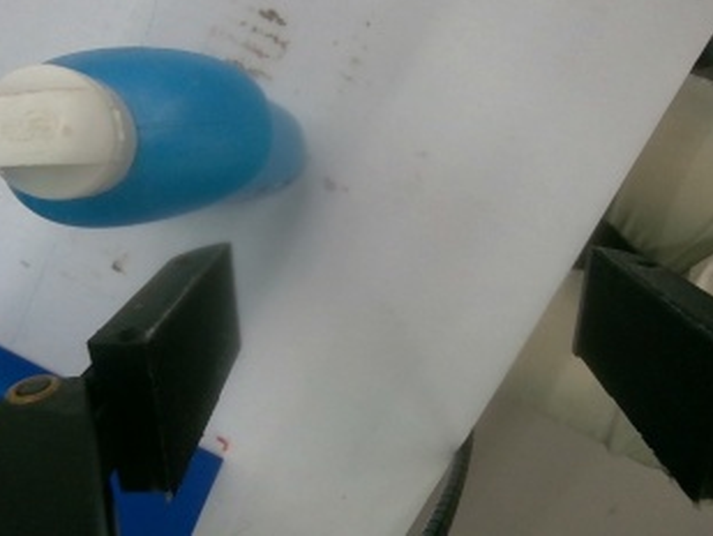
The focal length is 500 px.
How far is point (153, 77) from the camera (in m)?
0.14
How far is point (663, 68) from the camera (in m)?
0.31
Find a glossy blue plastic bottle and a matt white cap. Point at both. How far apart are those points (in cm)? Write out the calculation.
Glossy blue plastic bottle: at (181, 137), depth ≈ 14.4 cm
Matt white cap: at (42, 132), depth ≈ 11.4 cm
Difference across the image ≈ 2.2 cm
Depth difference = 14.4 − 11.4 = 3.0 cm
Distance = √(difference across the image² + depth difference²) = √(2.2² + 3.0²) = 3.7 cm
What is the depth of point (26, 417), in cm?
6.3
